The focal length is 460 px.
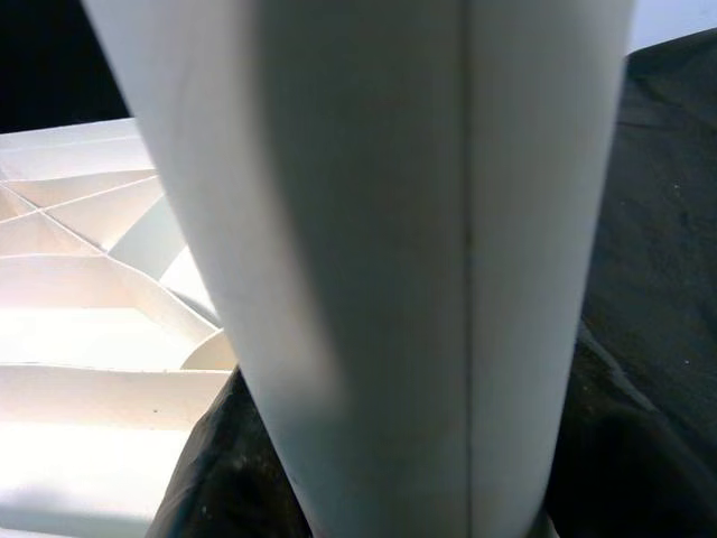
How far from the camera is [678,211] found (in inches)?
9.91

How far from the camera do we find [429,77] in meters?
0.041

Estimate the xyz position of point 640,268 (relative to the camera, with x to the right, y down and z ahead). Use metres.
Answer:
(0.132, 0.002, 0.212)

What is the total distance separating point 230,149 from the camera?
1.89 inches

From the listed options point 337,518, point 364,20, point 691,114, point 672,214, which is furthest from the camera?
point 691,114

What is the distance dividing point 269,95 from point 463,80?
18 mm

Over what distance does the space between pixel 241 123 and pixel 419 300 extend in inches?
1.04

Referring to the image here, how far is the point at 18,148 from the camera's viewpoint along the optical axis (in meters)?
0.255

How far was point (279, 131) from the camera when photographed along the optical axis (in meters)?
0.044

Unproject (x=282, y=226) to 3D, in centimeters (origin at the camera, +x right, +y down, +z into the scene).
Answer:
(-0.8, -0.4, 4.9)

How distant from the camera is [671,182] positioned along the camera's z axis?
0.909ft

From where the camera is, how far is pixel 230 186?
1.99 inches

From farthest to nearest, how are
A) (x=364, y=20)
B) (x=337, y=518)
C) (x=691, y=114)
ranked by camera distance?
(x=691, y=114) → (x=337, y=518) → (x=364, y=20)

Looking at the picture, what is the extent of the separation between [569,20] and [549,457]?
0.052 metres

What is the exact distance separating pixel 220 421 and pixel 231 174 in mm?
34

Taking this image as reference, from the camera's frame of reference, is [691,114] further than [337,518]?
Yes

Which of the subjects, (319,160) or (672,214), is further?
(672,214)

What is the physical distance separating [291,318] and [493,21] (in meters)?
0.037

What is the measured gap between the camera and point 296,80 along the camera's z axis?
42 mm

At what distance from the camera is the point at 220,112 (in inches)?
1.84

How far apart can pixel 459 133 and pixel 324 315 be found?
0.97 inches

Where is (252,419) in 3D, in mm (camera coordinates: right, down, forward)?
(-15, 21, 62)

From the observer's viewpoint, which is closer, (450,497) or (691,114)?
(450,497)
